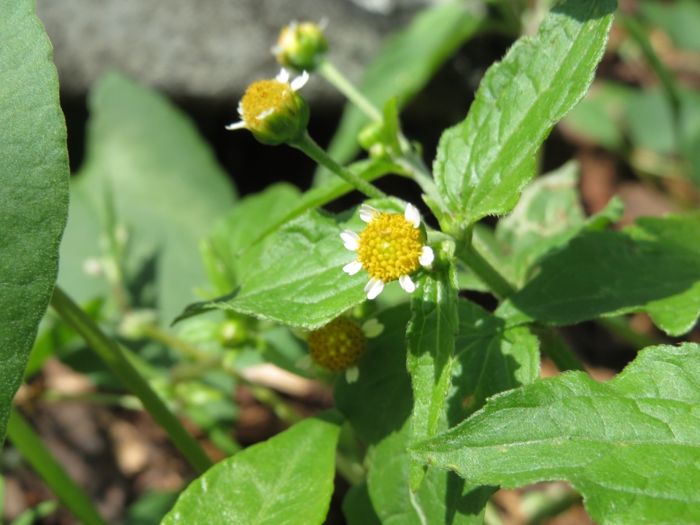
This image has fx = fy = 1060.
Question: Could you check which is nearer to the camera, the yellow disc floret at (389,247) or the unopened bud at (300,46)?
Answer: the yellow disc floret

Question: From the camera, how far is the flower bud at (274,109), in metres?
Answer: I'd say 0.062m.

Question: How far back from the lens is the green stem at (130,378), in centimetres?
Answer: I'd estimate 6.9cm.

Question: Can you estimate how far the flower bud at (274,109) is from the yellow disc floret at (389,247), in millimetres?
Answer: approx 11mm

